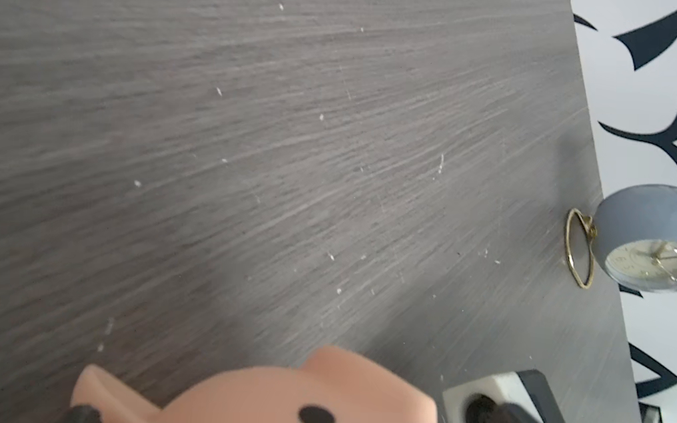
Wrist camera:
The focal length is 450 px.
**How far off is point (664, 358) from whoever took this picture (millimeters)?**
Approximately 631 mm

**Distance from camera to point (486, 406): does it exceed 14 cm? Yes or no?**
Yes

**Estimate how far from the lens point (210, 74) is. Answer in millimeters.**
Approximately 154 mm

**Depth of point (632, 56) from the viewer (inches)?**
Approximately 21.7 in

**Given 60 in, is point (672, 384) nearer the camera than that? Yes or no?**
Yes

